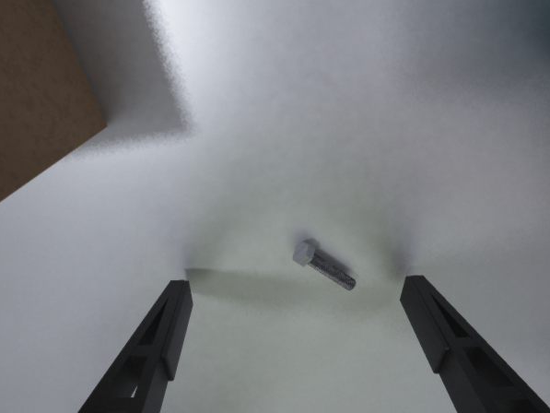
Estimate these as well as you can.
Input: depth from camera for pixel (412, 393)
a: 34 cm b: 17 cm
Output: b
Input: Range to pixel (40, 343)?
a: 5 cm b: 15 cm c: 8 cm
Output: b
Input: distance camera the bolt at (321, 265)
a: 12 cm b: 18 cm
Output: a
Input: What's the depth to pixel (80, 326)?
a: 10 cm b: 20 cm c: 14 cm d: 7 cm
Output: c
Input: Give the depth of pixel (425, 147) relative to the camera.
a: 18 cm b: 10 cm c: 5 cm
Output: b
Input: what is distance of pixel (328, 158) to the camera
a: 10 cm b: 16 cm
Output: a
